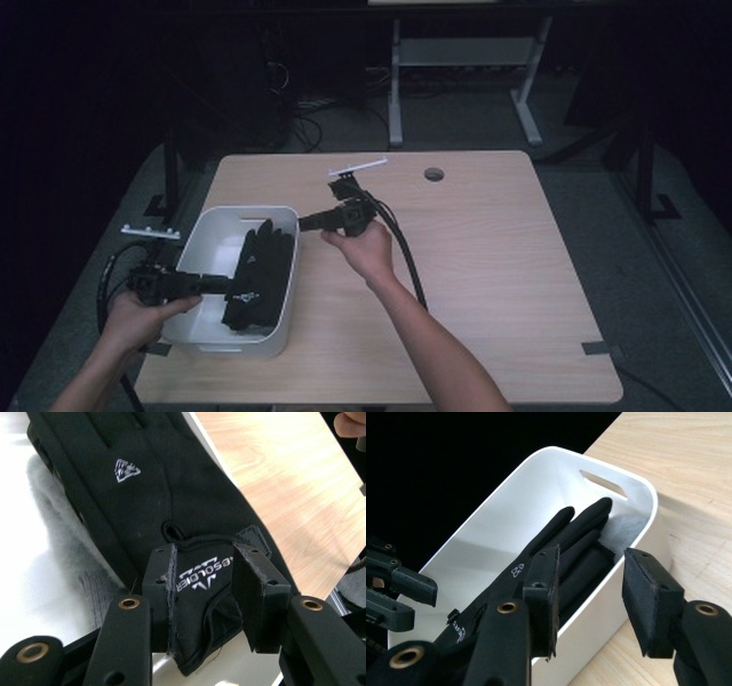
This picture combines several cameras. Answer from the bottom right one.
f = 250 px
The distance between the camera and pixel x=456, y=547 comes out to 31.6 centimeters.
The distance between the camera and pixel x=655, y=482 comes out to 30.1 centimeters.
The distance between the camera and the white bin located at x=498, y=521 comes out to 32.4 centimeters.
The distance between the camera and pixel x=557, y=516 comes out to 23.4 centimeters.
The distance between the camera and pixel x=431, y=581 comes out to 21.8 centimeters.
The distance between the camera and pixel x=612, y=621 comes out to 20.7 centimeters.
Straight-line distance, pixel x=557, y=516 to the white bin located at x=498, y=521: 11.6 centimeters.
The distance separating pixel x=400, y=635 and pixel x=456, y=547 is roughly 11.5 centimeters.
